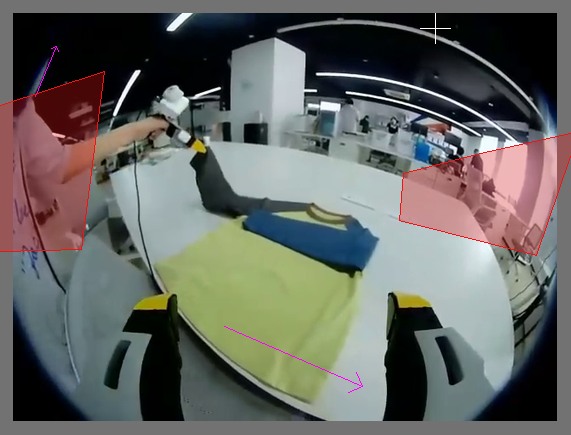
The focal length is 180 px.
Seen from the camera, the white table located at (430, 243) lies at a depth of 0.388 m.
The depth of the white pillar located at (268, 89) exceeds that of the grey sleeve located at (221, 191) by 1.888 m.
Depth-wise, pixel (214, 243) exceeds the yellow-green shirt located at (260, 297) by 0.112 m.
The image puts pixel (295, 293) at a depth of 0.281 m.
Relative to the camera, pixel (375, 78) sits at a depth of 3.181 m.
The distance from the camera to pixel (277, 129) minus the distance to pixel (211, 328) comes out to 2.552 m.
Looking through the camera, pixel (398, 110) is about 4.216 m away.
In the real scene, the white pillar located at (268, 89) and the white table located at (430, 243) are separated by 2.995 m, point to point.
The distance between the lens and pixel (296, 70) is 2.485 m.
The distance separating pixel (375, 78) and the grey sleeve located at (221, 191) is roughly 5.226 m.
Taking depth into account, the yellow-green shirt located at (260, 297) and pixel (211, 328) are 0.094 m apart.
